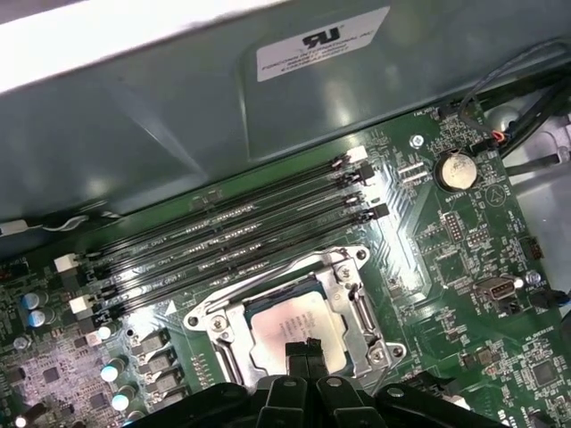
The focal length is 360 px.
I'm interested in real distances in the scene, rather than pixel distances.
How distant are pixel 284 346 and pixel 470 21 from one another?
15.3 cm

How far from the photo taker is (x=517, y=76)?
0.698ft

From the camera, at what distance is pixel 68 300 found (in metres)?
0.18

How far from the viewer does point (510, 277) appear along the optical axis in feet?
0.61

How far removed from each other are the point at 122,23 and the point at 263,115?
0.249ft

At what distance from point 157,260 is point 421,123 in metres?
0.16

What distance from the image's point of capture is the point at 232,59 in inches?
2.71

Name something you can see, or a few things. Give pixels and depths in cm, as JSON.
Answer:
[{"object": "coin battery", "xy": [456, 170], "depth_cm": 19.0}, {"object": "cpu", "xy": [287, 321], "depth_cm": 17.8}]

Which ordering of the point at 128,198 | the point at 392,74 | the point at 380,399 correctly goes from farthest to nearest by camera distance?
the point at 128,198
the point at 392,74
the point at 380,399

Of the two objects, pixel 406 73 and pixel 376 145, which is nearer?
pixel 406 73

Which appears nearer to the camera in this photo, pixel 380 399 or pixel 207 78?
pixel 207 78

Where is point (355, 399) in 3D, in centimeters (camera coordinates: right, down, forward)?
(2.0, 5.2, 10.0)

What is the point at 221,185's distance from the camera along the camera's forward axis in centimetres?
18.4

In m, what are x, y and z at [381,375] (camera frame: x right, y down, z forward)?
(0.052, 0.084, 0.186)

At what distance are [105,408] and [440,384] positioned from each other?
169 millimetres

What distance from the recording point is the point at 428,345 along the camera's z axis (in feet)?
0.63

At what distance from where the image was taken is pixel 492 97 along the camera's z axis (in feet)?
0.71

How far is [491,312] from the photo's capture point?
194mm
